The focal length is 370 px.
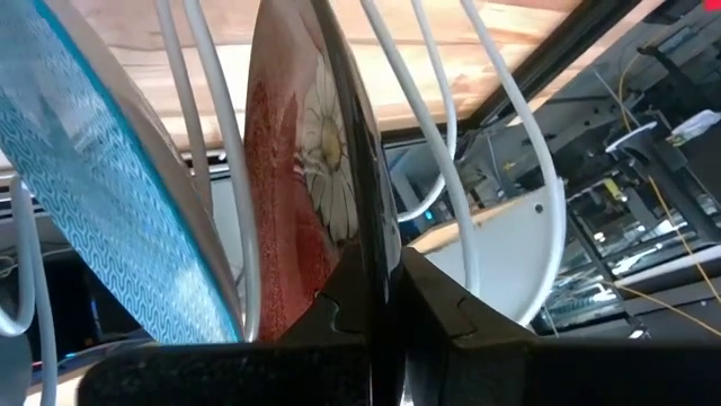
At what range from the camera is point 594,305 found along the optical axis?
3920 millimetres

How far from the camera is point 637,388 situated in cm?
3.7

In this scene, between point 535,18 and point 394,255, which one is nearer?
point 394,255

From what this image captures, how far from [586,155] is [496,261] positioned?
428.0 centimetres

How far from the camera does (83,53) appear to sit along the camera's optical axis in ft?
0.240

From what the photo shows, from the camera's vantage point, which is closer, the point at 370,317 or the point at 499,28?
the point at 370,317

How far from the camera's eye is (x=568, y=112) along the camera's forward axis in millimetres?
3593

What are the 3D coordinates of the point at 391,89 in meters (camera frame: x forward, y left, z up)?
(0.387, -0.034, 0.116)

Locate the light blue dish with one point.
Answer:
(101, 179)

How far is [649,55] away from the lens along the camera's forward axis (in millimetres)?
3242

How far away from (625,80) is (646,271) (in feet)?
6.191

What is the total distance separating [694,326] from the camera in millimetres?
3532

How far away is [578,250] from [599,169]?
0.891 metres

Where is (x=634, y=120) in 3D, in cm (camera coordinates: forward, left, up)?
(356.8, -270.1, 78.1)

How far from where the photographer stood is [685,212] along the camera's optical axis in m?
2.928

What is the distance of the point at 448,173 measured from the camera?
0.131 meters

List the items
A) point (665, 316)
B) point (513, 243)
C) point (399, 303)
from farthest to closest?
point (665, 316), point (513, 243), point (399, 303)

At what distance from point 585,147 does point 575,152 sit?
10.7cm
